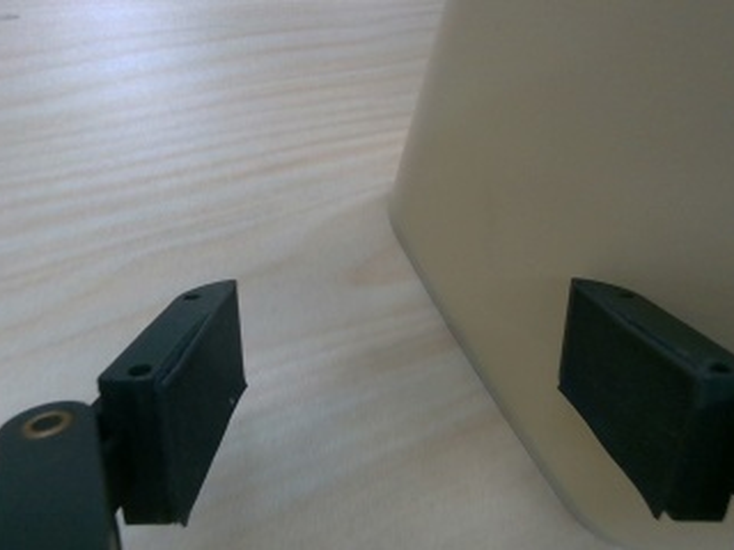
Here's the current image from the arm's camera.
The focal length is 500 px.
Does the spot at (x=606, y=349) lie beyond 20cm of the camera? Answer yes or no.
No.
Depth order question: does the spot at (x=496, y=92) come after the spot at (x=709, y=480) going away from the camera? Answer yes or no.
Yes.
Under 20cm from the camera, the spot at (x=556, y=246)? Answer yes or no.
Yes.
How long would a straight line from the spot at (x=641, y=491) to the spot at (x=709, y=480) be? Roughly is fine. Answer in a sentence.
I get 1cm.
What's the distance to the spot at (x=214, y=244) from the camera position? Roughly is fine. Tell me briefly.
Around 16cm.
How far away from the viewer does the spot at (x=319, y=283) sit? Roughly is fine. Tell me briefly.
Looks like 16cm.
